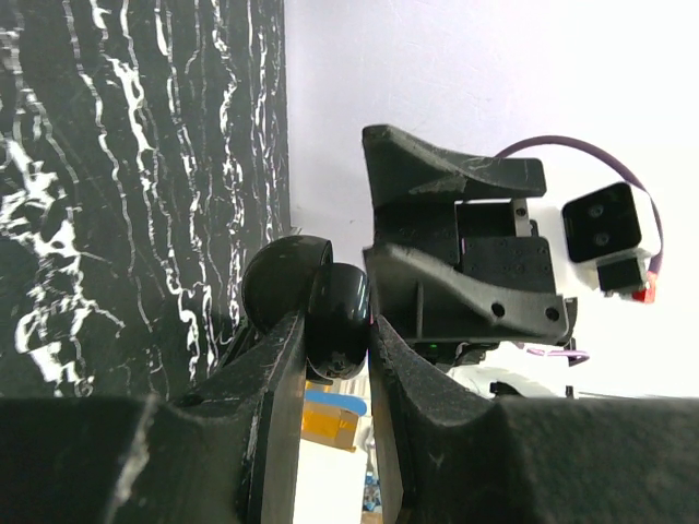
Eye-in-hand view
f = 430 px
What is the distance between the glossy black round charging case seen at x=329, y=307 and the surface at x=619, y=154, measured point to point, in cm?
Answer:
71.0 cm
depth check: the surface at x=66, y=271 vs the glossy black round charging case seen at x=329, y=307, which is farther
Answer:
the surface at x=66, y=271
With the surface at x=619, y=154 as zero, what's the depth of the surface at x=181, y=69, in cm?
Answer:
-30.7 cm
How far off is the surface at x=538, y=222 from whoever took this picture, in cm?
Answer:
26.1 cm
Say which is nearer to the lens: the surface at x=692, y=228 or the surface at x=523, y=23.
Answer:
the surface at x=523, y=23
